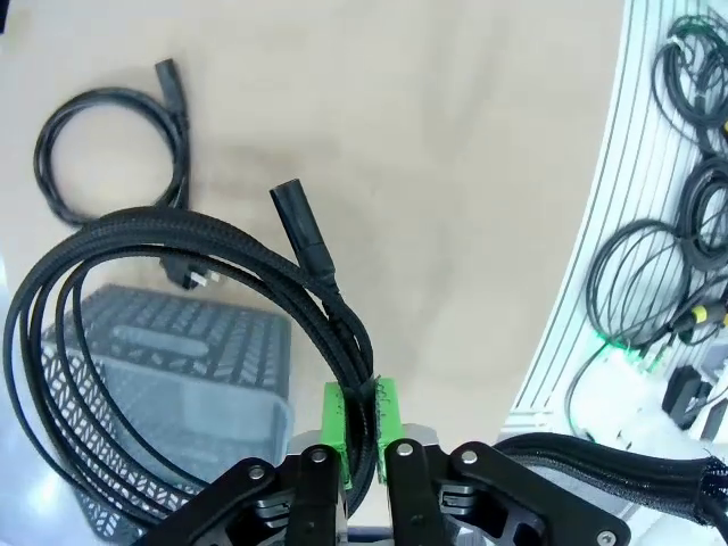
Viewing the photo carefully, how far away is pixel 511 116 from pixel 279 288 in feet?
0.929

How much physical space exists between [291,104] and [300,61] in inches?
1.39

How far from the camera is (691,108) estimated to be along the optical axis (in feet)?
1.454

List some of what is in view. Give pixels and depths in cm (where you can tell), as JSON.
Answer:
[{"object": "cable", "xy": [69, 341]}, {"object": "floor", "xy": [653, 273], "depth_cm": 58.1}]

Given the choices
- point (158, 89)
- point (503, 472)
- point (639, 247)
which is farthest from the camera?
point (639, 247)

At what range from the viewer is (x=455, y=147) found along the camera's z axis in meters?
0.326

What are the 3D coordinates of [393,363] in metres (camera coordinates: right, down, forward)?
(0.023, 0.072, 0.413)

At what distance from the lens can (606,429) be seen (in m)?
0.581

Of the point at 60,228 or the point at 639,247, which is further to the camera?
the point at 639,247

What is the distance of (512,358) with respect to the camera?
1.404 feet

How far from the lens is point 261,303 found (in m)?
0.370

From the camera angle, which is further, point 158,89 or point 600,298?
point 600,298

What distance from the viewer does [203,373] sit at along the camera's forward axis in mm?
259

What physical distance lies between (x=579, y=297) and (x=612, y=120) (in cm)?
27.6

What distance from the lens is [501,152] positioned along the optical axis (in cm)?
33.1

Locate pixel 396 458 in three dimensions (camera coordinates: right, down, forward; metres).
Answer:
(0.007, 0.043, 0.099)

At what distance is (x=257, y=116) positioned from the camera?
0.983 ft

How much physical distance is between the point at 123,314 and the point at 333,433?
0.270m
